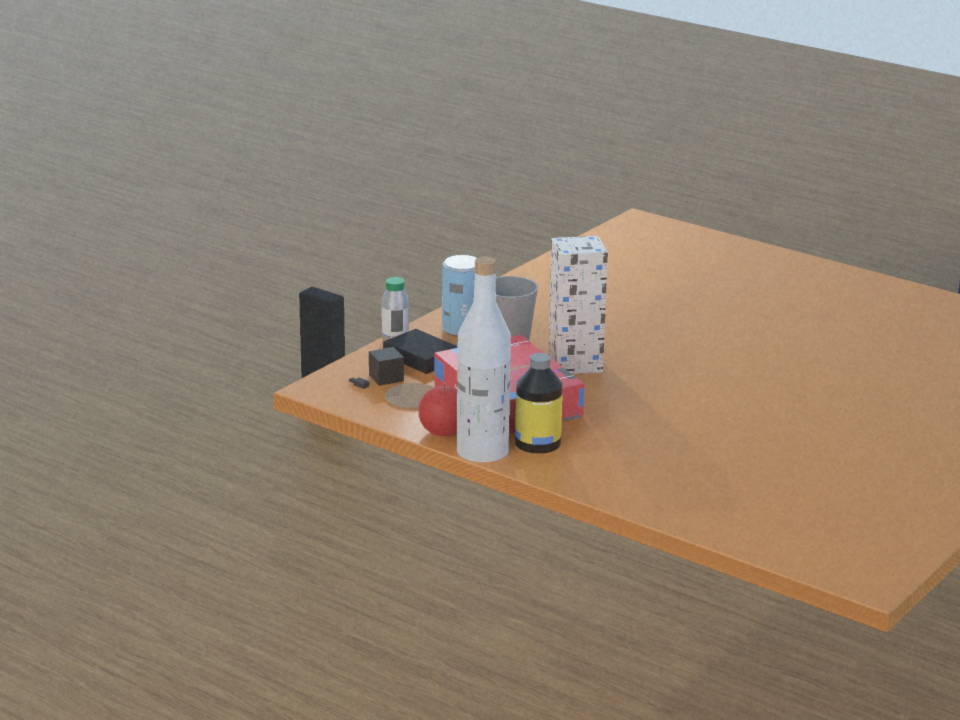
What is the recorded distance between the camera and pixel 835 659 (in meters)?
3.928

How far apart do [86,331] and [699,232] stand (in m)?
2.038

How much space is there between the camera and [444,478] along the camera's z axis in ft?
14.997

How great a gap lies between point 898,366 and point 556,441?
638mm

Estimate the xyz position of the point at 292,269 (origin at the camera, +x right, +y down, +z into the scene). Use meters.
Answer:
(-0.519, -0.250, 5.663)

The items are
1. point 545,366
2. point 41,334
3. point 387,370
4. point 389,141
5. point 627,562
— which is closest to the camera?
point 545,366

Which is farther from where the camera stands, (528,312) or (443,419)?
(528,312)

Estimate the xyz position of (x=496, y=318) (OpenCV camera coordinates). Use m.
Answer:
(0.023, -0.059, 2.906)

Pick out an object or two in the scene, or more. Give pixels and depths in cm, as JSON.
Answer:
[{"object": "cube", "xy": [386, 366], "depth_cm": 319.7}, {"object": "coaster", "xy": [406, 395], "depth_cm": 316.7}]

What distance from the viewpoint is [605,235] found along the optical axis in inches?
149.62

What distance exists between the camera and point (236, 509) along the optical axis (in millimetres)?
4431

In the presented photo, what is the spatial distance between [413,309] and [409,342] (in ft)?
6.995

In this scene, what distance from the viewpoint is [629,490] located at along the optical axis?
2906 mm

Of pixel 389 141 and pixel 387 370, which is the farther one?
pixel 389 141

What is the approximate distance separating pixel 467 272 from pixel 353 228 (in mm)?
2658

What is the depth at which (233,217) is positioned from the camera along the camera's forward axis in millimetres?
6019

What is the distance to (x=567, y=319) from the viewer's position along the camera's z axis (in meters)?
3.212

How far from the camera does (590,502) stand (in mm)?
2873
